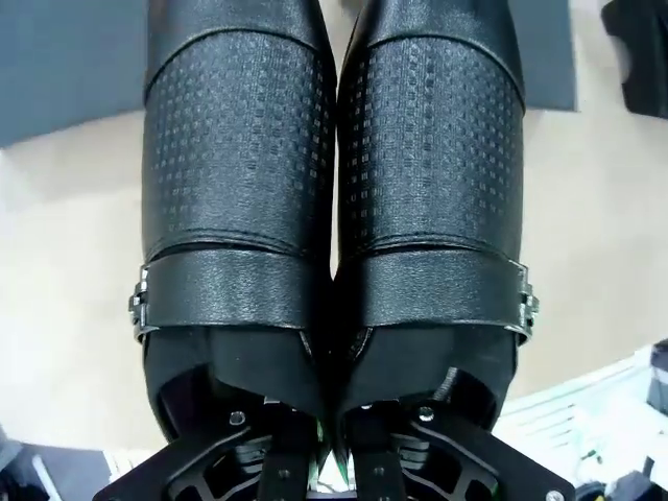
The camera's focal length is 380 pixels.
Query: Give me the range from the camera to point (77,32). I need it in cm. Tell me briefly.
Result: From the viewpoint of this photo, point (77,32) is 22.0 centimeters away.
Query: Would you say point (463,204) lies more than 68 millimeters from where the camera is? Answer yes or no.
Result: yes
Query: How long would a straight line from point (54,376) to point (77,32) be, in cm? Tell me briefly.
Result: Point (77,32) lies at a distance from point (54,376) of about 34.3 centimeters.
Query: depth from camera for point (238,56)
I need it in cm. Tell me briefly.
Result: Seen from the camera, point (238,56) lies at a depth of 10.0 centimeters.
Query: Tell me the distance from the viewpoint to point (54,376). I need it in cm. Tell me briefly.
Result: Point (54,376) lies at roughly 31.9 centimeters from the camera.
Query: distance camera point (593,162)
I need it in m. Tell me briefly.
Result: In camera coordinates, point (593,162) has a depth of 0.377 meters.
